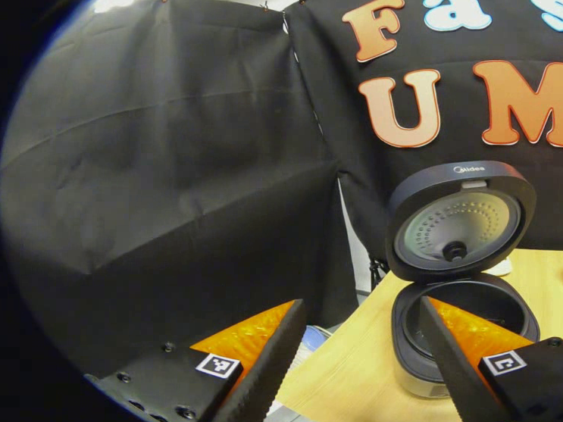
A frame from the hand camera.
Question: Depth check: which is nearer the camera, the spot at pixel (377, 377) or the spot at pixel (476, 117)? Tell me briefly.
Answer: Should be the spot at pixel (377, 377).

Question: Give me the direct distance from the spot at pixel (196, 233) to the spot at pixel (458, 216). Answer in a sentence.
Answer: The distance is about 0.654 m.

Question: Has the spot at pixel (196, 233) got more than 1 m of space between it and the camera? True or false?
Answer: False

